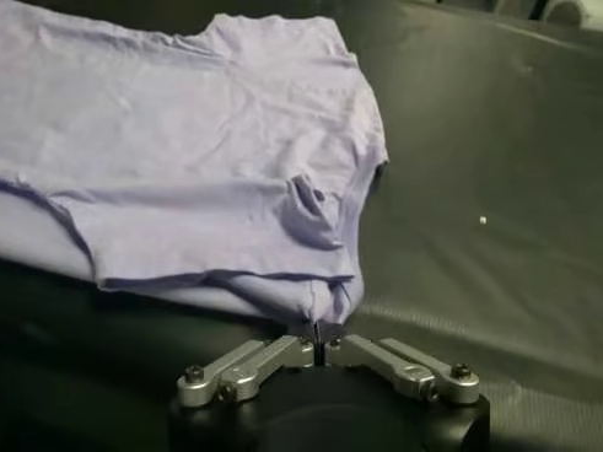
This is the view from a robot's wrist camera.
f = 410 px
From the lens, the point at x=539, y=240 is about three hundred four millimetres away.
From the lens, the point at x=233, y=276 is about two hundred forty-eight millimetres away.
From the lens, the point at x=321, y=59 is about four hundred sixteen millimetres away.
